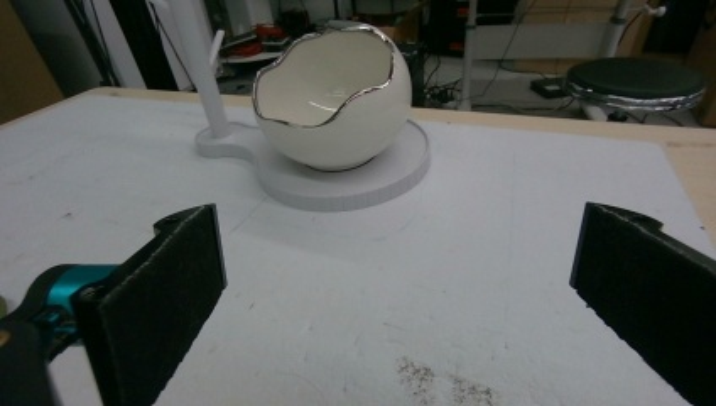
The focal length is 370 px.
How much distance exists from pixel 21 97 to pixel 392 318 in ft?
6.094

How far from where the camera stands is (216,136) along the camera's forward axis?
1.296 feet

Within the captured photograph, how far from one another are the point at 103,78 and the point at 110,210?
4.364 ft

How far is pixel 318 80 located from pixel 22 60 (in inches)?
63.26

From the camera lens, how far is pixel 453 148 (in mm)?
365

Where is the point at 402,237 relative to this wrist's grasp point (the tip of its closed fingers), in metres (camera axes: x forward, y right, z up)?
(0.156, 0.024, -0.019)

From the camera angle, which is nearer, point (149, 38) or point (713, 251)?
point (713, 251)

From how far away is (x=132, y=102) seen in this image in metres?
0.556

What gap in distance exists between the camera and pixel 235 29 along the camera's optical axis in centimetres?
288.9

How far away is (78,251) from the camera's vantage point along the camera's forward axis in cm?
28.5

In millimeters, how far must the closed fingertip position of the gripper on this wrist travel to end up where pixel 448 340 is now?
119

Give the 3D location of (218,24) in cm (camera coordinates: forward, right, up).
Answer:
(279.7, -106.6, 136.1)

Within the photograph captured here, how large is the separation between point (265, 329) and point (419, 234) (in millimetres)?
124

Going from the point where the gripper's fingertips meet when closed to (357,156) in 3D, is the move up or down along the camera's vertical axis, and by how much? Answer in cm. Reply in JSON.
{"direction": "up", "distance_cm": 4.3}

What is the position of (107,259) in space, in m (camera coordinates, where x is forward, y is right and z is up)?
(0.276, -0.189, -0.043)

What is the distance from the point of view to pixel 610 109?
0.929 metres

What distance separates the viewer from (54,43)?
1441 millimetres

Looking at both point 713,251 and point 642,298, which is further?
point 713,251

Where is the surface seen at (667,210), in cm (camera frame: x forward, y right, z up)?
(26.8, 22.8, -0.6)

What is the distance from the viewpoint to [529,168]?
0.325 metres

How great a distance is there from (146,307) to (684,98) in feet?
3.857

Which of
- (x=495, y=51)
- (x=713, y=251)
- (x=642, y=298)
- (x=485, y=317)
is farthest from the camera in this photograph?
(x=495, y=51)

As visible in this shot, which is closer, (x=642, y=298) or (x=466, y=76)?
(x=642, y=298)

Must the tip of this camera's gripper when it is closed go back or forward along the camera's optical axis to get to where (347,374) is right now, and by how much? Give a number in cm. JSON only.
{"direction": "forward", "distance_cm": 7.7}

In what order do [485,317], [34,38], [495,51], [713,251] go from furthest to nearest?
[495,51]
[34,38]
[713,251]
[485,317]

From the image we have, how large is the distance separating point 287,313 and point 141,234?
15.7cm

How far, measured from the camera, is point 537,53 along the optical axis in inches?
78.48
